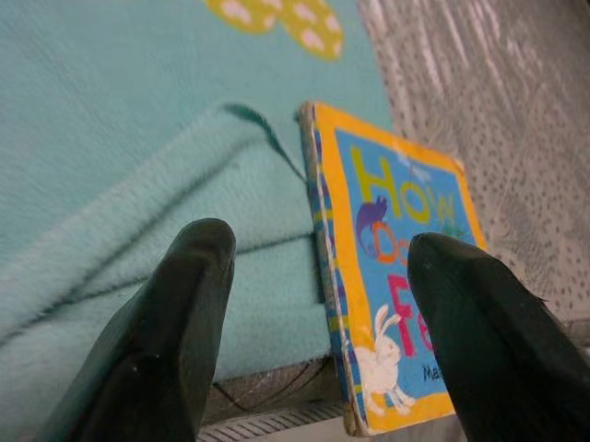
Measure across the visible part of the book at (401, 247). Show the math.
Real size ≈ 18.4 cm
Opposite edges: (384, 130), (426, 420)
Size in pixels = √((426 - 384)² + (420 - 130)²) = 293 px
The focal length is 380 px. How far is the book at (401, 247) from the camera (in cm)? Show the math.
Distance = focal length × real size / size in pixels = 380 × 18.4 / 293 = 23.9 cm
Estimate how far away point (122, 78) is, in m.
0.17
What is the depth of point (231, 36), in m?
0.23
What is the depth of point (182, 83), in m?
0.19
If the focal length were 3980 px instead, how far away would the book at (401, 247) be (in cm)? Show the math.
Distance = focal length × real size / size in pixels = 3980 × 18.4 / 293 = 249.9 cm
